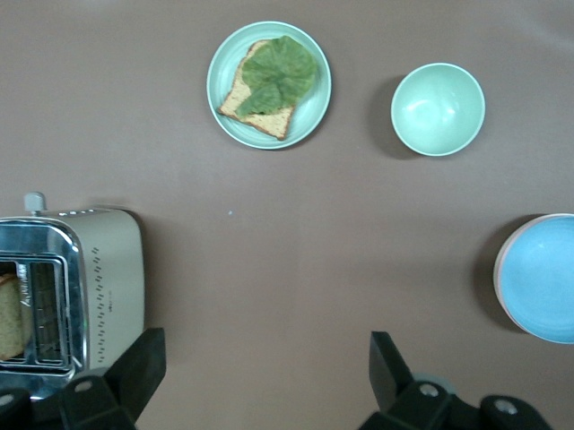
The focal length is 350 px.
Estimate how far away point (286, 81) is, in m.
0.541
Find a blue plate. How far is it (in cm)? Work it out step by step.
Pixel: (311, 107)
Edge pixels: (269, 21), (269, 149)
Size in the image = 149 - 21 = 128 px
Real size ~ 19.9 cm
Distance = focal length * real size / size in the image = 350 * 19.9 / 128 = 54.4 cm
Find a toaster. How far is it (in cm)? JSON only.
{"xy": [76, 260], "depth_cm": 44.5}
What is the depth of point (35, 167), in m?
0.615
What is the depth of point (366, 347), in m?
0.606
